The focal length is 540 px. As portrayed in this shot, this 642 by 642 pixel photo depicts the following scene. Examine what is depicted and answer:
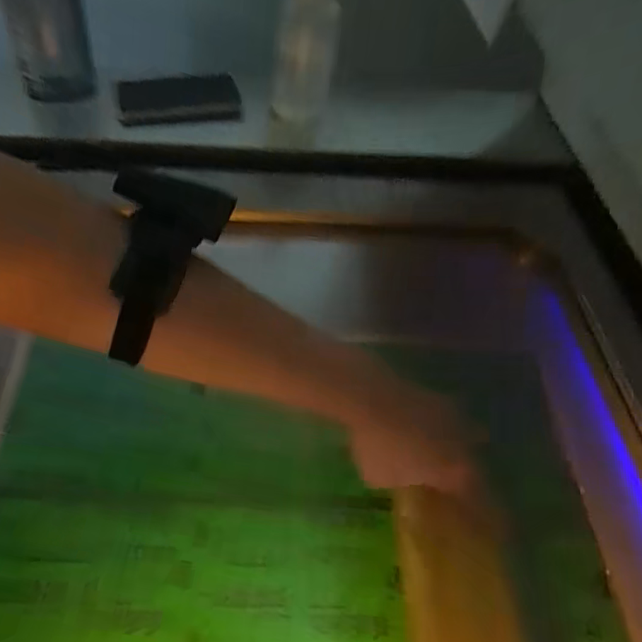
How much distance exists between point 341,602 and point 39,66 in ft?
2.133

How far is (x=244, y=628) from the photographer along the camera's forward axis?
39.5 cm

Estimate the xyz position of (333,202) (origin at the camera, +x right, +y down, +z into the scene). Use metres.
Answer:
(0.013, -0.146, 0.663)

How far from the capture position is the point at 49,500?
41.7 centimetres

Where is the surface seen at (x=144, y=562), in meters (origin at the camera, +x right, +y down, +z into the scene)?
(-0.139, 0.189, 0.411)

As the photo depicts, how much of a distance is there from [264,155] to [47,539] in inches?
18.27

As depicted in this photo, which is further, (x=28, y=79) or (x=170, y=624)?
(x=28, y=79)

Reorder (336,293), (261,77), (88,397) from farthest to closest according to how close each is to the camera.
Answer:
(261,77)
(336,293)
(88,397)

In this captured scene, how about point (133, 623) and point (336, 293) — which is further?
point (336, 293)

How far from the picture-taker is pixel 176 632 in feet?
1.269

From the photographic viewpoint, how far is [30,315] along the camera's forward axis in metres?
0.291

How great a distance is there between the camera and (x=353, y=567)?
17.08 inches

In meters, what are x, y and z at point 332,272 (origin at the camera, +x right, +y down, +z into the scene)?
(0.013, -0.062, 0.688)

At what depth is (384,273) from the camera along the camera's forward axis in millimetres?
690

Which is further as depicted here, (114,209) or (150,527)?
(150,527)

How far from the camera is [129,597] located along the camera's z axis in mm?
395

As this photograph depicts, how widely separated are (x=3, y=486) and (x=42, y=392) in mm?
88

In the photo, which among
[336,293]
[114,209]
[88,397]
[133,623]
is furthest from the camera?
[336,293]

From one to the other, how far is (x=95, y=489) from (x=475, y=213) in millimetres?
538

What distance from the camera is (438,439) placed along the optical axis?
18.26 inches

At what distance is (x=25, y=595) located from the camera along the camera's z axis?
0.379 m

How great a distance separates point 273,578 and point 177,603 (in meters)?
0.075

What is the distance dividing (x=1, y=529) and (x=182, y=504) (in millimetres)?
141
